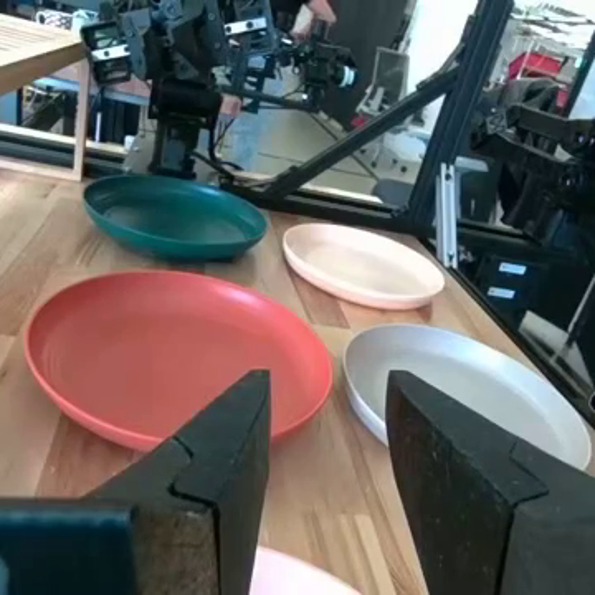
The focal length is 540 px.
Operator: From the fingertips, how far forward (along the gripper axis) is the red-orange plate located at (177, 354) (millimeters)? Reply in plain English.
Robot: The forward distance from the fingertips along the tool axis to the red-orange plate located at (177, 354) is 258 millimeters.
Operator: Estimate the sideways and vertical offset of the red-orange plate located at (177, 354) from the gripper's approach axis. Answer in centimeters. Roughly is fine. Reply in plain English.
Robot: The in-plane displacement from the gripper axis to the red-orange plate located at (177, 354) amounts to 9 centimeters to the left and 11 centimeters down.
